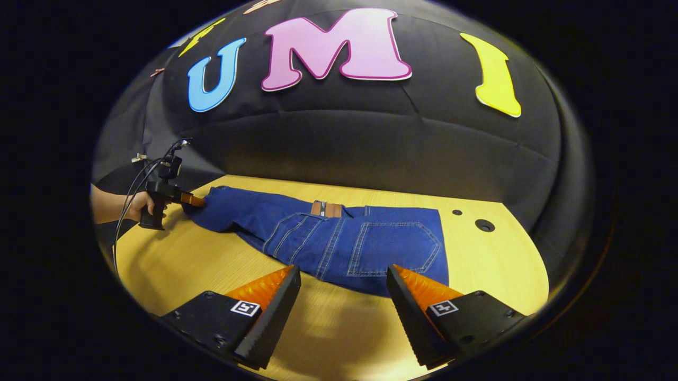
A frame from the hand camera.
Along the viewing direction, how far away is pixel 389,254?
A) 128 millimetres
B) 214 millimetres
B
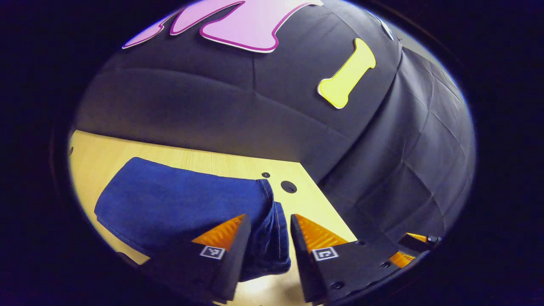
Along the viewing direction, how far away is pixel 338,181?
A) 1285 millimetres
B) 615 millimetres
B
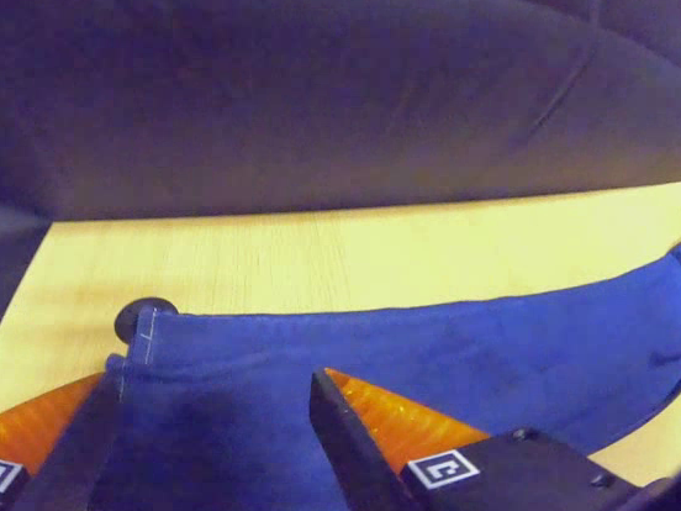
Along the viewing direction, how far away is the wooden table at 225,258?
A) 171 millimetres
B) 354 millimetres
B
